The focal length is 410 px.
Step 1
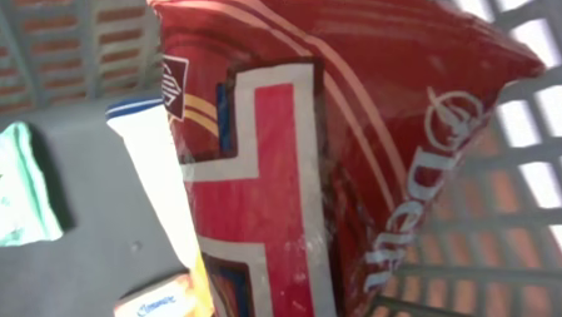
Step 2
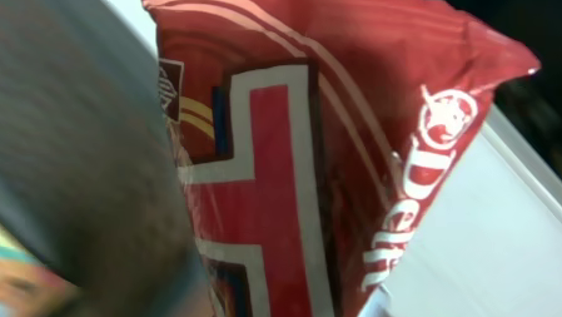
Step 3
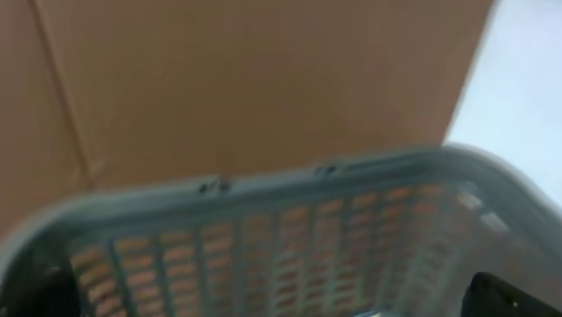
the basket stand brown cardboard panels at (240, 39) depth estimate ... 466 millimetres.
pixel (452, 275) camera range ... 431 millimetres.
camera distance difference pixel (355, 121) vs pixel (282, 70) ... 107 millimetres.
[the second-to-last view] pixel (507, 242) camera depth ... 620 millimetres.
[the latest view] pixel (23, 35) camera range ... 374 millimetres.
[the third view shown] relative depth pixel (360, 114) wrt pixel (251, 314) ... 169 millimetres.
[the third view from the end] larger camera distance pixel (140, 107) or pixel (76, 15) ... Pixel (140, 107).
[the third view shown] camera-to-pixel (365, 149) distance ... 672 millimetres.
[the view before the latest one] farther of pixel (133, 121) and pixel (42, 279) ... Pixel (42, 279).
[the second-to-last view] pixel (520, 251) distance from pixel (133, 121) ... 592 millimetres.
